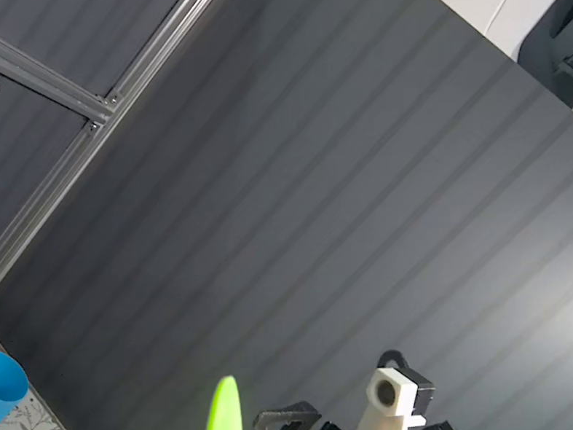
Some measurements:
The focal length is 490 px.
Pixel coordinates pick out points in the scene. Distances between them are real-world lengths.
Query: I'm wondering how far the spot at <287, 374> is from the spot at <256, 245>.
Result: Approx. 8.4 inches.
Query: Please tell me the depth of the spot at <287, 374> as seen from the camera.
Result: Approx. 32.9 inches.
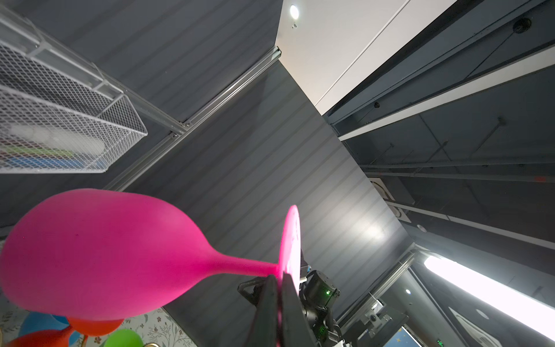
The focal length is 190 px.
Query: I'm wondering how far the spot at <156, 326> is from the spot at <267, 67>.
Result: Approx. 38.2 inches.
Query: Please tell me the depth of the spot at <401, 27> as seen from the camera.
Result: Approx. 56.8 inches.
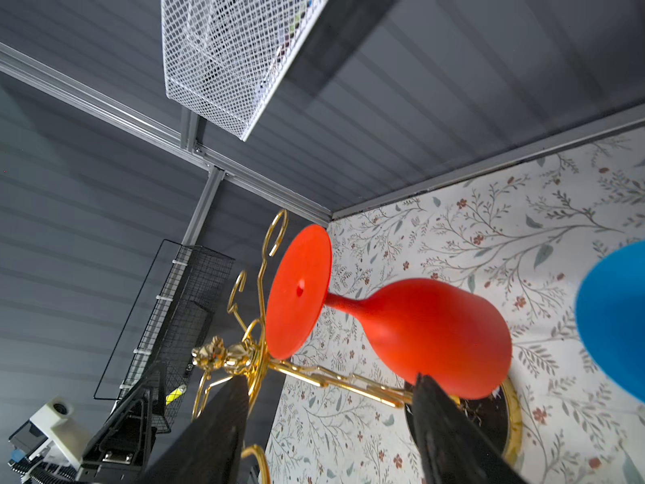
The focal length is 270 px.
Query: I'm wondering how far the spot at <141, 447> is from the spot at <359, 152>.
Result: Approx. 21.9 inches.
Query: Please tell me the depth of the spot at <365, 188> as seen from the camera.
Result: Approx. 28.1 inches.
